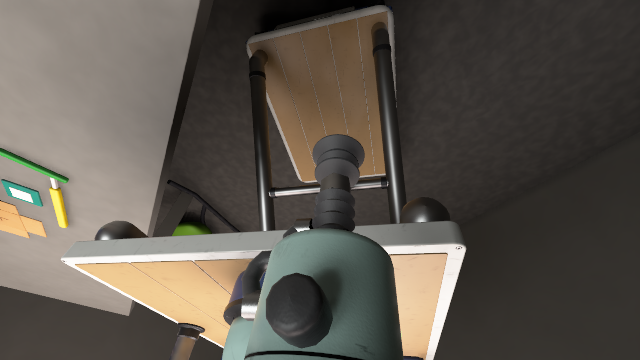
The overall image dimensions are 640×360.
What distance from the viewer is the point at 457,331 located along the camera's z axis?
146.5 cm

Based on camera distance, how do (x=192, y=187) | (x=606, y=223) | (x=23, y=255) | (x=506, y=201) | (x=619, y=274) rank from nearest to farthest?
(x=23, y=255), (x=619, y=274), (x=606, y=223), (x=506, y=201), (x=192, y=187)

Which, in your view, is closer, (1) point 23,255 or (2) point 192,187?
(1) point 23,255

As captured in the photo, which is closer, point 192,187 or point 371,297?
point 371,297

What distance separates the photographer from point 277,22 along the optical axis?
0.983 m

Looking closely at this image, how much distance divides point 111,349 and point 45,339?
18.04 inches

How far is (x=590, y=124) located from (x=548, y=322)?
899mm

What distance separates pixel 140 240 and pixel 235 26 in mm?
971

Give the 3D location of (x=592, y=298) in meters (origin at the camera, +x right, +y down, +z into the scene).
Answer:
(1.115, 0.485, 1.061)

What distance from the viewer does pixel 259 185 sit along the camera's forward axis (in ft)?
2.773

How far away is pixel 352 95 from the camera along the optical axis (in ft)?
3.325

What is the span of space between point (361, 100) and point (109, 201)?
86.0cm

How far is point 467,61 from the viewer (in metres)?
1.018

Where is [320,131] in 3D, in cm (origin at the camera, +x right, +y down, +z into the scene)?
(0.2, -21.5, 114.8)

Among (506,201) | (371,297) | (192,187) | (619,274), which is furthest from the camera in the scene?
(192,187)

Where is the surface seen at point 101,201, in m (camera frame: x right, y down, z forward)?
(-0.518, 0.051, 0.615)

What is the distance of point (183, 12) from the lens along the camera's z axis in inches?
12.25

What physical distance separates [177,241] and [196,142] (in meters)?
1.297

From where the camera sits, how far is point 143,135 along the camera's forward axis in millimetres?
456

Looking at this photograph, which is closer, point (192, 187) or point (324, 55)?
point (324, 55)

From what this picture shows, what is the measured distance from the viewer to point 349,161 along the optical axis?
108mm

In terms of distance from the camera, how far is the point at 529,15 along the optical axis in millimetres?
895

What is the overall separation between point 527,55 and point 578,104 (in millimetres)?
362
